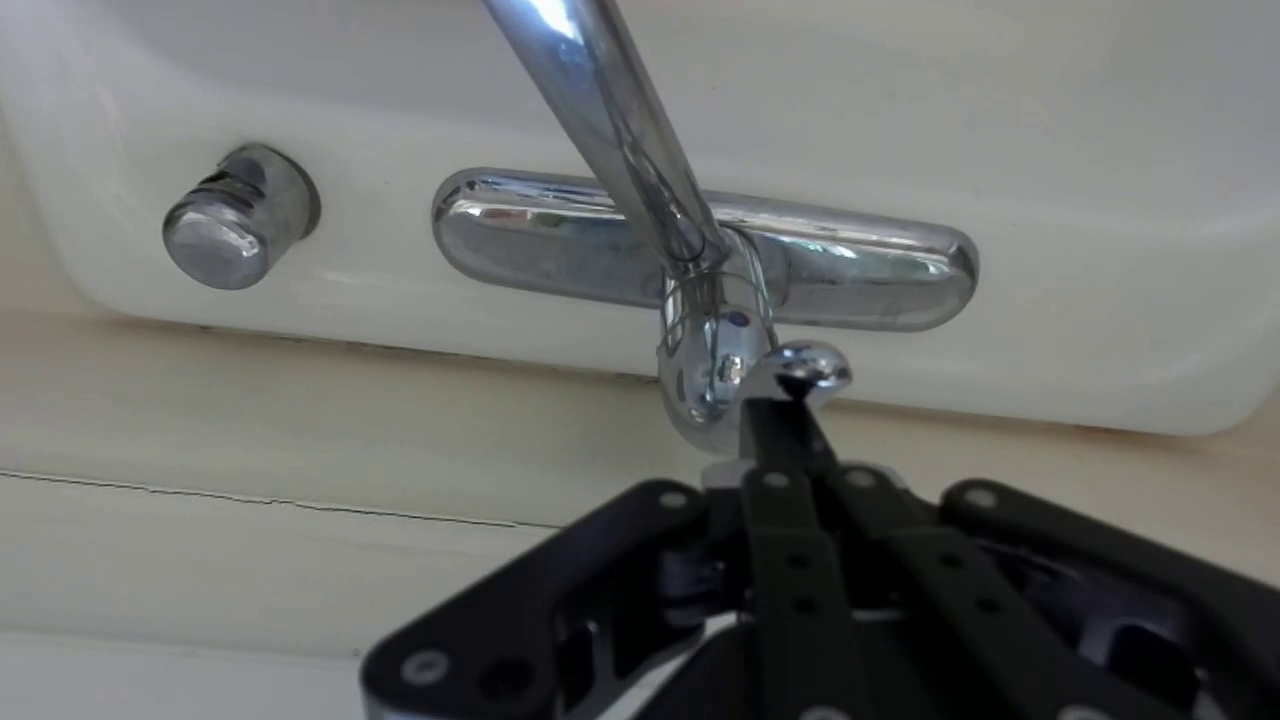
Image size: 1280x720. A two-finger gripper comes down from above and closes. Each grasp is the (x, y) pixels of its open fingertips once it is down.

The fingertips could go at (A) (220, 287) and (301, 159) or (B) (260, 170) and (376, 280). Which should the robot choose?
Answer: A

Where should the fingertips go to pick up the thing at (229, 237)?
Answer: [[186, 156], [306, 272]]

